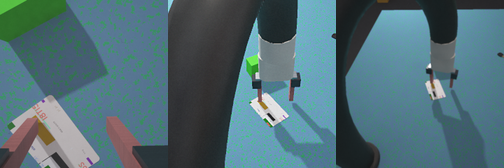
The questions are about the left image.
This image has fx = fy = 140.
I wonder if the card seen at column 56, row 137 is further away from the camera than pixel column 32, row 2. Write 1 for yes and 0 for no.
1
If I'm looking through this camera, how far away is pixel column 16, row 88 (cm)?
The depth is 12.3 centimeters.
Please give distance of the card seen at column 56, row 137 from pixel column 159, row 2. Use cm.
Straight line: 15.8 centimeters.
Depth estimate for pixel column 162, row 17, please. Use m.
0.129 meters from the camera.
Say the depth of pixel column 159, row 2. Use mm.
The camera is 126 millimeters from pixel column 159, row 2.
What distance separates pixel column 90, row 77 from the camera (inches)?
I'd say 5.1 inches.
